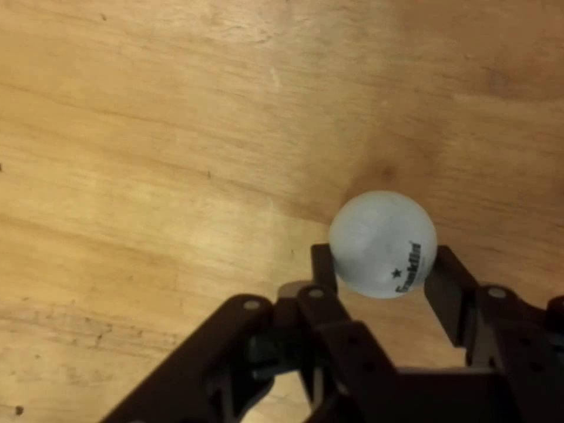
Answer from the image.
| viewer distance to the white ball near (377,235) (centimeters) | 15.7 |
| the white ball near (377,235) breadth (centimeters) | 4.0 |
